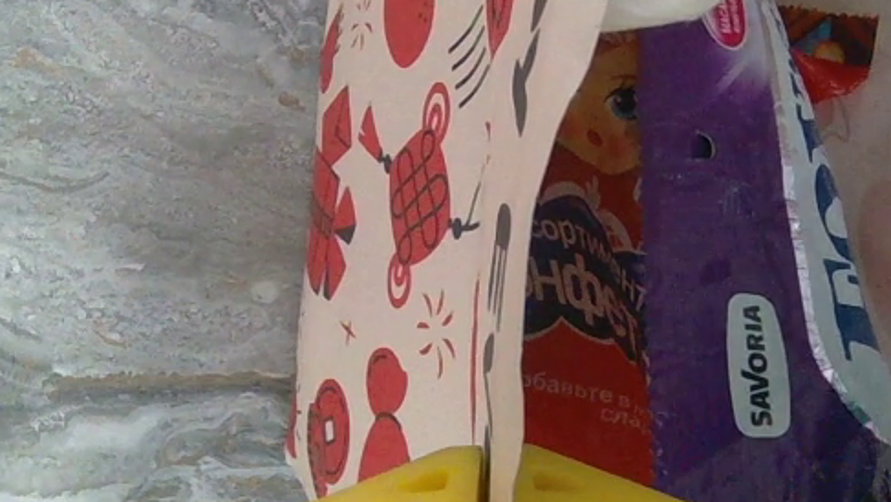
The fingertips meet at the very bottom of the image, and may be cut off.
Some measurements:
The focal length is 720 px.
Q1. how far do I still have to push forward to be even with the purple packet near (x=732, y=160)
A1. The purple packet near (x=732, y=160): 7.5 centimeters.

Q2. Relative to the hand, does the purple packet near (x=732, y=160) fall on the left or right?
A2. From what I can see, right.

